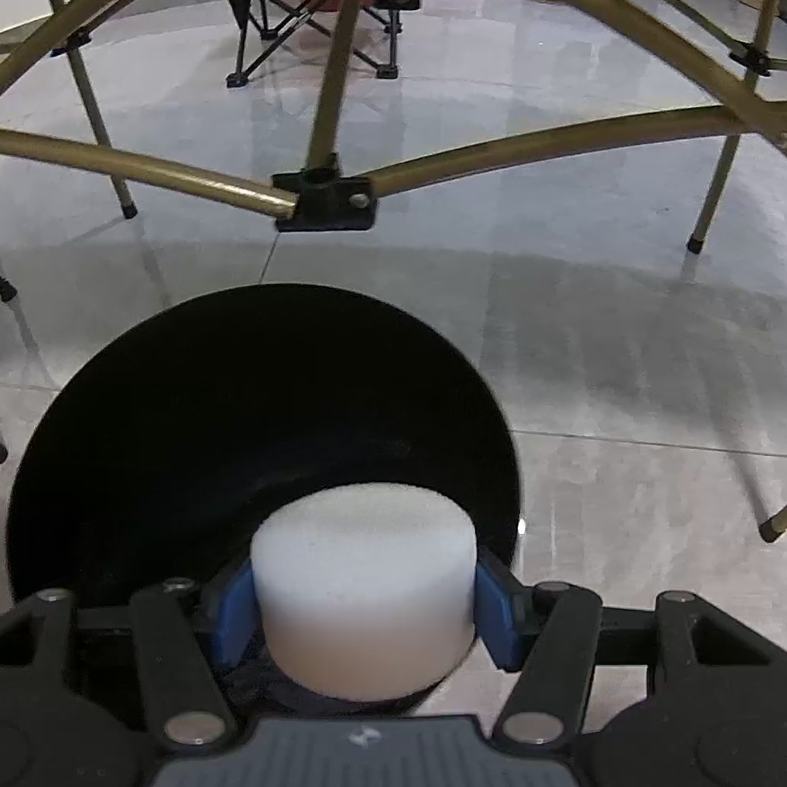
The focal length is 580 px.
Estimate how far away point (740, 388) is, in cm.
55.2
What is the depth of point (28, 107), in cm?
111.7
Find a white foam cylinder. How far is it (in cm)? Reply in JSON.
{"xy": [363, 573], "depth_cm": 10.5}
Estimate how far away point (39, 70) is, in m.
1.301
